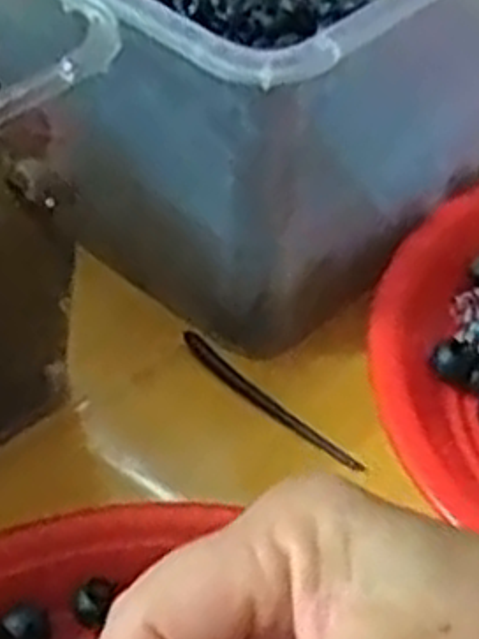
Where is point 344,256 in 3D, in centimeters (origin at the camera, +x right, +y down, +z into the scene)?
(3.7, -2.2, 43.2)

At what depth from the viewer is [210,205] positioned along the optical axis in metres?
0.398

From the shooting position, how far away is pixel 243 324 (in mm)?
443

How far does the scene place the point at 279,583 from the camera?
0.749 feet

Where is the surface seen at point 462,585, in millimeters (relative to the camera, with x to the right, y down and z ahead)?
(41, 49, 220)

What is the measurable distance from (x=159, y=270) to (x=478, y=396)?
0.413 feet

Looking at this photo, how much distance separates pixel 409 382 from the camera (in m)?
0.414

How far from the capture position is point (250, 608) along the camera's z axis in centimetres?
22.7

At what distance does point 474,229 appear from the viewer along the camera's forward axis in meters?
0.473

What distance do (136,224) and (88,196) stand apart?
0.076 ft

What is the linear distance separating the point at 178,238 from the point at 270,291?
0.039 meters

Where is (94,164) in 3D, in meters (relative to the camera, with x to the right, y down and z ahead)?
(-0.051, -0.054, 0.439)

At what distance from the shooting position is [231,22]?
569 millimetres

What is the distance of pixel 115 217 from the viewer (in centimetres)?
45.3

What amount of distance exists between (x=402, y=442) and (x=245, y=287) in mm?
77

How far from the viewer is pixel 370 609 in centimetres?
21.9

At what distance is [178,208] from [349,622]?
8.73 inches
